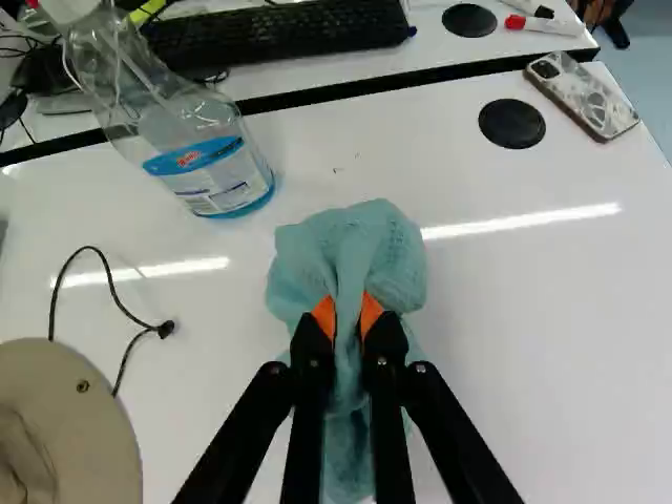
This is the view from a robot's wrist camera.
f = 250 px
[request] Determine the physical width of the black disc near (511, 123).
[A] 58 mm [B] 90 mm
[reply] [B] 90 mm
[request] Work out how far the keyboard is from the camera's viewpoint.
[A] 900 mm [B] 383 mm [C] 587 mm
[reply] [B] 383 mm
